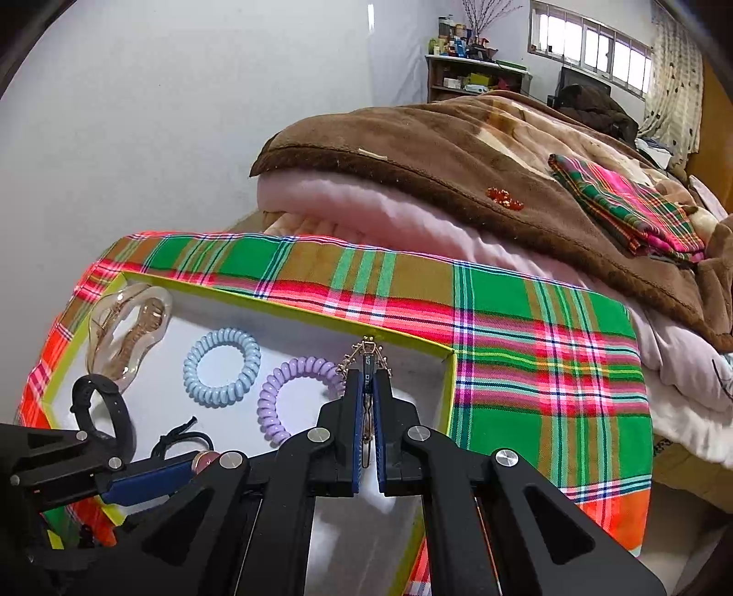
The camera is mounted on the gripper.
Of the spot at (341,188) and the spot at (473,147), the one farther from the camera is the spot at (473,147).
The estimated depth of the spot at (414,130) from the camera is 36 centimetres.
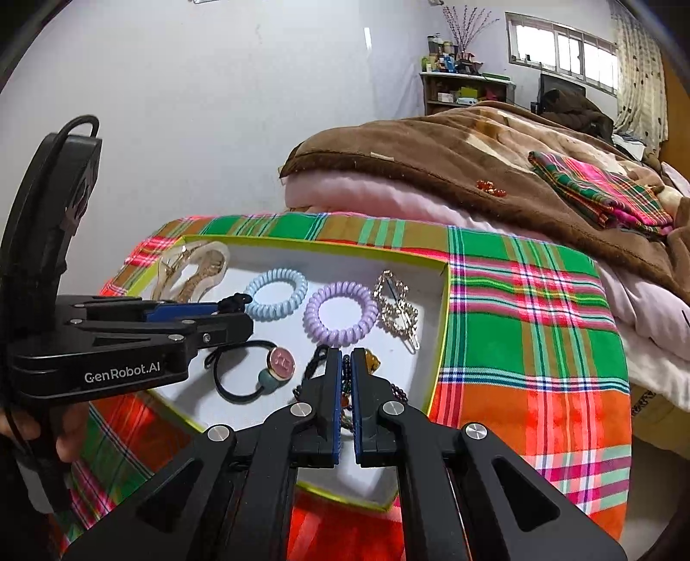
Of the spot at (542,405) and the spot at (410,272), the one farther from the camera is the spot at (410,272).
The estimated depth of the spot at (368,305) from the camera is 18 centimetres.
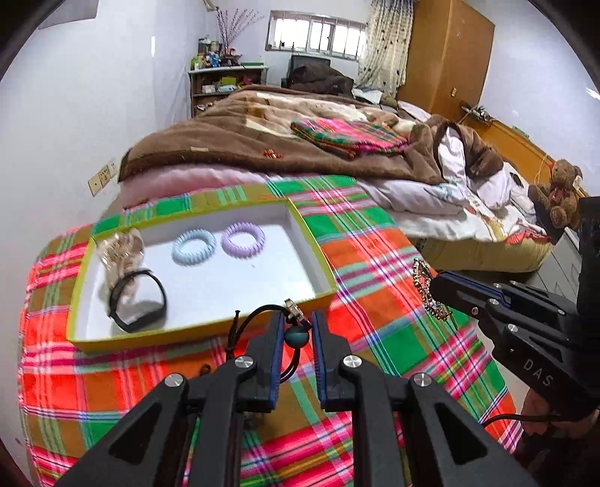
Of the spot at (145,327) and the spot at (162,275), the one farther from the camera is the spot at (162,275).
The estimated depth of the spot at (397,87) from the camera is 186 centimetres.
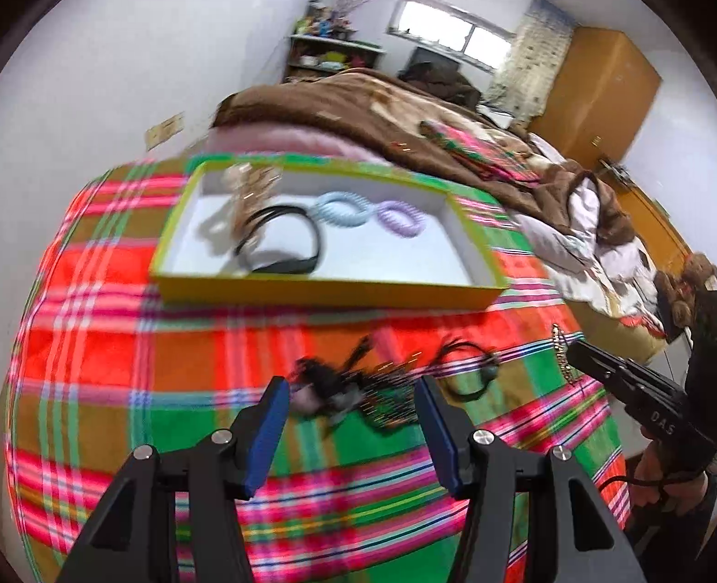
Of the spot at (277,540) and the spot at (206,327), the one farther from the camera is the spot at (206,327).
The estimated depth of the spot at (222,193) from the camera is 25 centimetres.
